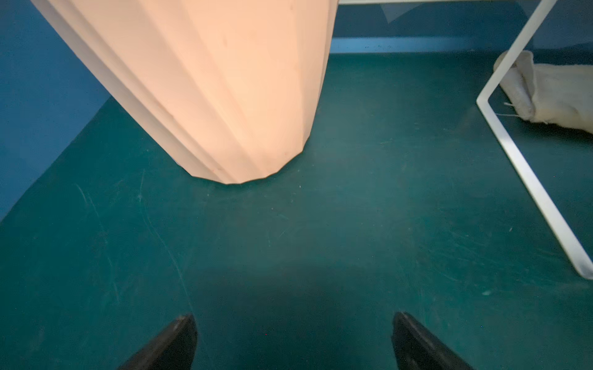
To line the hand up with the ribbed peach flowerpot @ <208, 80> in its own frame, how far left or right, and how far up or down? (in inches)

1.5 inches to the left, then 3.5 inches up

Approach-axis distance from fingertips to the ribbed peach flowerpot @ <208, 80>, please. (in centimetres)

4.0 centimetres

